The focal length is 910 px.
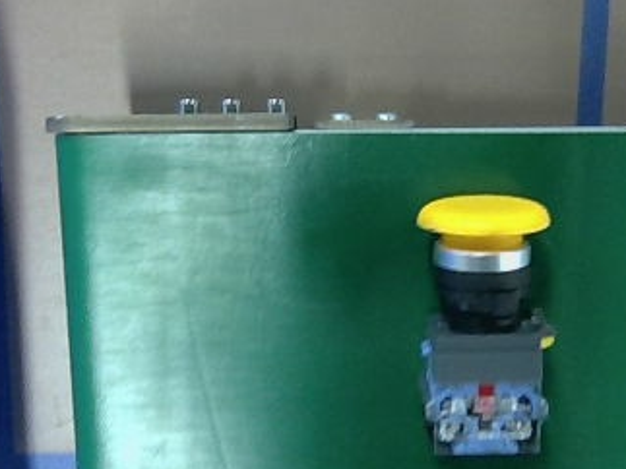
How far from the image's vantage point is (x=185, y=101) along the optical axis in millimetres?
365

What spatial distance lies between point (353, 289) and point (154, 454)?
3.68 inches

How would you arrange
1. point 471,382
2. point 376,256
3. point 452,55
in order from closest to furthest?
point 471,382 → point 376,256 → point 452,55

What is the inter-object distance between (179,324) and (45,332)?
0.323ft

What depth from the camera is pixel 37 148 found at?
0.376m

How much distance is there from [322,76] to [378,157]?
69 millimetres

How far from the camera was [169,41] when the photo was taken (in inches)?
14.44

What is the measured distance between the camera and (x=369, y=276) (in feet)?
1.033

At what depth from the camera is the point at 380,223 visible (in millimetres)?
313

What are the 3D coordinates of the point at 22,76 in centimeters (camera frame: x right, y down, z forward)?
(-11.8, -6.4, 37.2)

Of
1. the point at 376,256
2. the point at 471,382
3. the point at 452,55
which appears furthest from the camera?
the point at 452,55

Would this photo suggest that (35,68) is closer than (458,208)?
No

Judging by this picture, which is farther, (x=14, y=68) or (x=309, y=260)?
(x=14, y=68)

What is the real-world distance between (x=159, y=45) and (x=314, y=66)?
6.3 cm

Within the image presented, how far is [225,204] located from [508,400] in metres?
0.116

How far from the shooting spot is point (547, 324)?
1.000 ft

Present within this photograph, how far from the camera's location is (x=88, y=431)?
0.323 m

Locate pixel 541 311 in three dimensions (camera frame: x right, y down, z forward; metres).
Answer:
(0.079, 0.027, 0.311)

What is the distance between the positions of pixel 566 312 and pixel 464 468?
0.218ft

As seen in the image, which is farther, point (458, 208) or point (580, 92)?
point (580, 92)

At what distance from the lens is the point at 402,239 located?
0.314 m

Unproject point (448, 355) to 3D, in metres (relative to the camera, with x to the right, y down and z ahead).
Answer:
(0.044, 0.039, 0.293)

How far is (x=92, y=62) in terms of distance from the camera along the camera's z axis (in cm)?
37.0
